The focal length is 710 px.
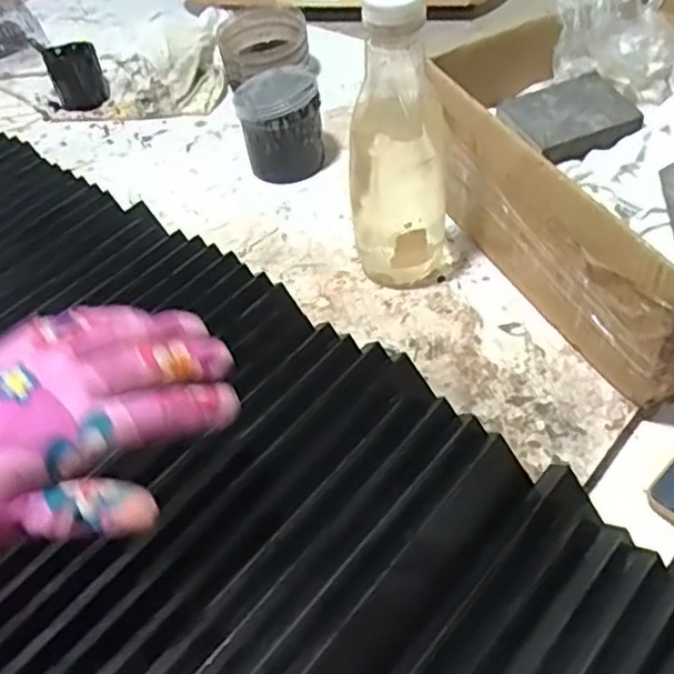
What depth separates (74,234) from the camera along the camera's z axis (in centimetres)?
62.5

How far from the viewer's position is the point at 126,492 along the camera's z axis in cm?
31.8

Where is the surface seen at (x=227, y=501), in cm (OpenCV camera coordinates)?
(-6.6, 9.8, 42.4)

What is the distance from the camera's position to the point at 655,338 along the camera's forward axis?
453 millimetres

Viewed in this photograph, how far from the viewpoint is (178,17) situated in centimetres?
106.7

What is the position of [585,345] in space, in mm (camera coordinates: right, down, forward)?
(182, 7, 528)

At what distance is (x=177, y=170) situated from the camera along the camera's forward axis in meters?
0.774

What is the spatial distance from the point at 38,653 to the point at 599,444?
0.366 m

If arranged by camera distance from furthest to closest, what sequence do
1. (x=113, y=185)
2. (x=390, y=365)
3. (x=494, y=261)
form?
(x=113, y=185) > (x=494, y=261) > (x=390, y=365)

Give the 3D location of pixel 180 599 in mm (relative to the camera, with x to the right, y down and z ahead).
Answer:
(-85, 143, 386)

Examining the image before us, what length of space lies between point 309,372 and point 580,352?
208 millimetres

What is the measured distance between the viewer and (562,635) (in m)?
0.372

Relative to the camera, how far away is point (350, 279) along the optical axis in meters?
0.621

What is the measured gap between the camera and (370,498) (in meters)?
0.419

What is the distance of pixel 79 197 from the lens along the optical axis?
0.672 m

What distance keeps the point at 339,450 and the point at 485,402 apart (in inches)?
5.19

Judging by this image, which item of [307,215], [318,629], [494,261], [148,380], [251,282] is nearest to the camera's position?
[148,380]

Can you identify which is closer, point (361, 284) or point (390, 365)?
point (390, 365)

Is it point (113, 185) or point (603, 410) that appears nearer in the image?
point (603, 410)

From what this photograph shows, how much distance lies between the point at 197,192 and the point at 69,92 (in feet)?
0.950

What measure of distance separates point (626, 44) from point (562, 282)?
0.823ft

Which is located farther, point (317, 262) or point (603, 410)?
point (317, 262)

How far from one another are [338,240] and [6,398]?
0.390 metres
